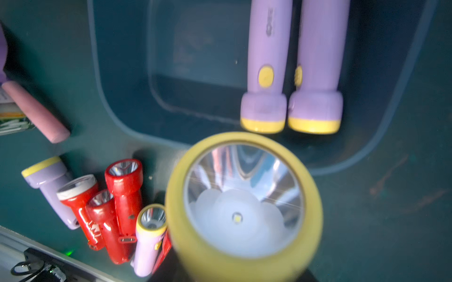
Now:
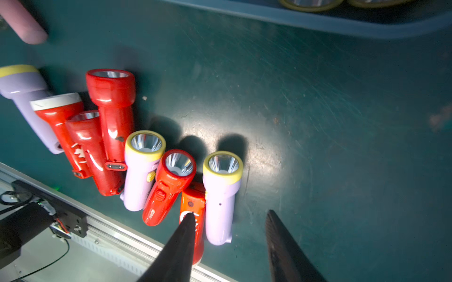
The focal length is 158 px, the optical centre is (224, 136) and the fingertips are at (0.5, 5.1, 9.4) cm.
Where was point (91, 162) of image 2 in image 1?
[106, 237]
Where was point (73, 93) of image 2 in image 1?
[90, 177]
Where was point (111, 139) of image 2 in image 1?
[124, 217]
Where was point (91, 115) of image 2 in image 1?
[106, 196]
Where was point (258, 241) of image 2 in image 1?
out of view
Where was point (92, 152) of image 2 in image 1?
[106, 228]
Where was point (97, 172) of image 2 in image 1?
[110, 244]
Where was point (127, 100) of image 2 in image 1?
[137, 186]
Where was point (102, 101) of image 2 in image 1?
[117, 191]
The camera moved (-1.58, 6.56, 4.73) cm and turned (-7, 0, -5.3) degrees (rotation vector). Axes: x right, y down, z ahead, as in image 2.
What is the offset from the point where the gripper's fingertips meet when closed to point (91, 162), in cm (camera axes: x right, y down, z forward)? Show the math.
In image 1: (106, 237)
Lens distortion: small, but non-square pixels can throw off triangulation
Depth by eye ≈ 21.7 cm
Right of the camera ≈ -18.2 cm
Down from the camera ≈ 3.4 cm
From the fingertips = (right, down, depth) - fingertips = (-18.2, 3.4, 21.7) - (0.5, 5.1, 9.4) = (-18.7, -1.7, 12.3) cm
Between the fingers? no
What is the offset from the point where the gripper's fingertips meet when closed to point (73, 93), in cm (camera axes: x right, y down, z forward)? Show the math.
In image 1: (90, 177)
Lens distortion: small, but non-square pixels can throw off triangulation
Depth by eye ≈ 21.3 cm
Right of the camera ≈ -20.5 cm
Down from the camera ≈ -5.3 cm
From the fingertips = (right, down, depth) - fingertips = (-20.5, -5.3, 21.3) - (0.5, 5.1, 9.4) = (-21.0, -10.4, 11.9) cm
Between the fingers? no
